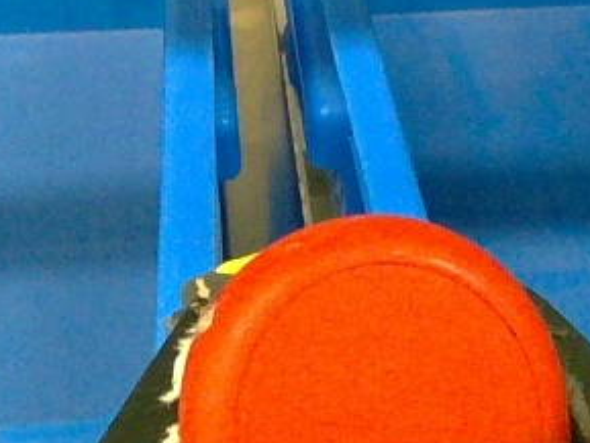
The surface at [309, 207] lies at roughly 15.4 in from the camera.
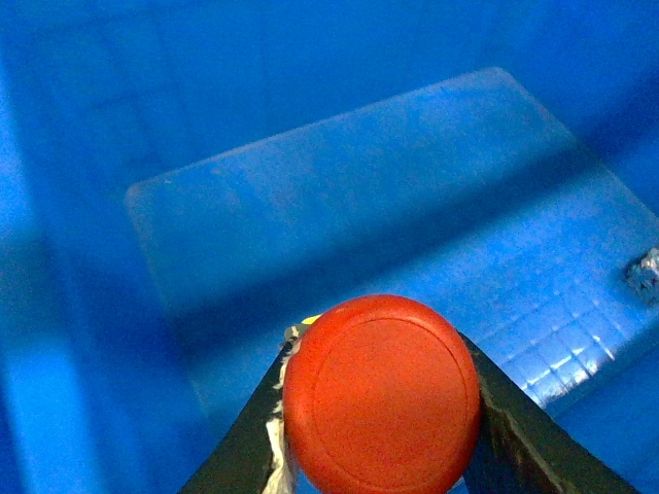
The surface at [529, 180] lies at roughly 14.5 in from the camera.
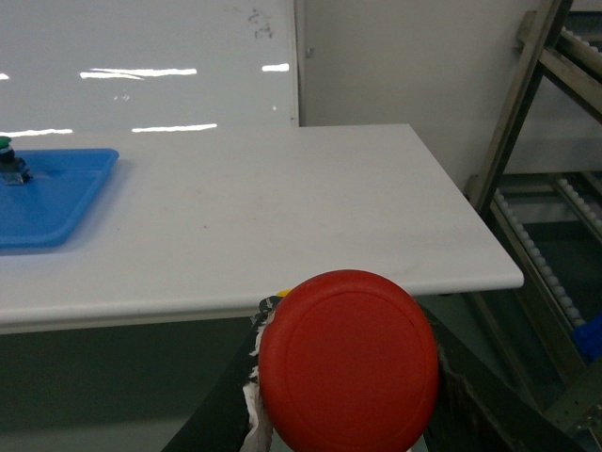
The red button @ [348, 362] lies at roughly 2.8 in from the camera.
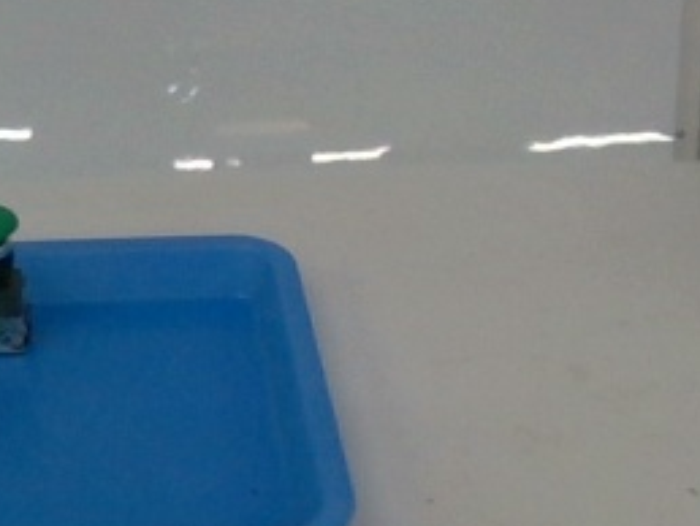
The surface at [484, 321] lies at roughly 25.6 in from the camera.
